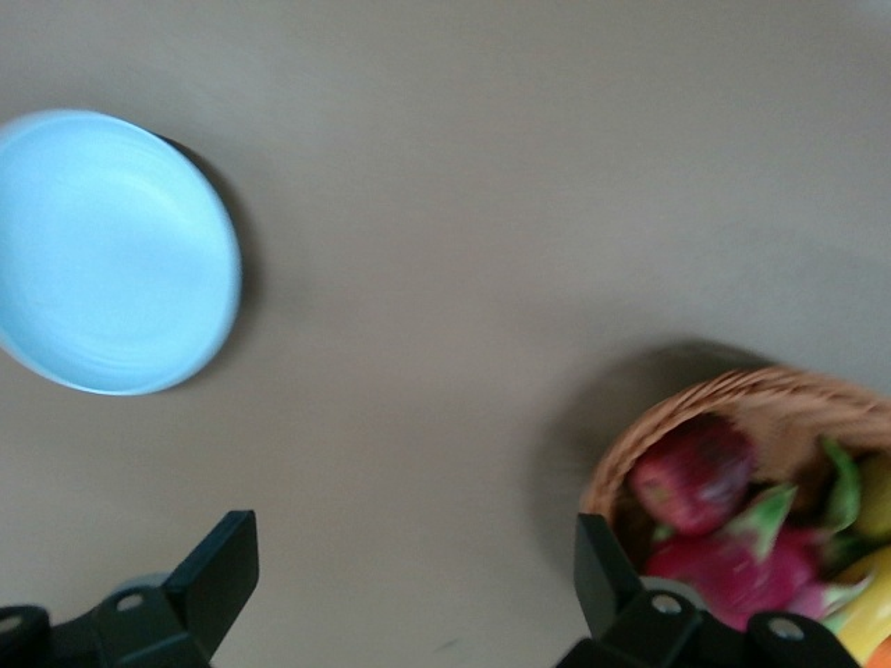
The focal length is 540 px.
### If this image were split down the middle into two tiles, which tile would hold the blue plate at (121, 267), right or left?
Left.

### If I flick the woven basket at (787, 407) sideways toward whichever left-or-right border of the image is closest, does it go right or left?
Right.

